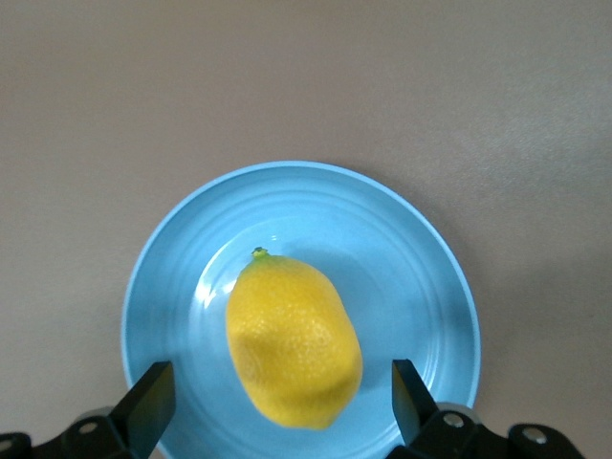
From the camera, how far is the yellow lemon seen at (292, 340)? Approx. 150 mm.
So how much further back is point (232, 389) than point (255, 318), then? Approx. 57 mm.
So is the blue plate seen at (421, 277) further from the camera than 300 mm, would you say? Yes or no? No.
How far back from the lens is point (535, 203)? Approx. 194 mm.
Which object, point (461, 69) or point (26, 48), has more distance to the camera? Point (26, 48).
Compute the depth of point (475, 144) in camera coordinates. Approx. 198 mm.
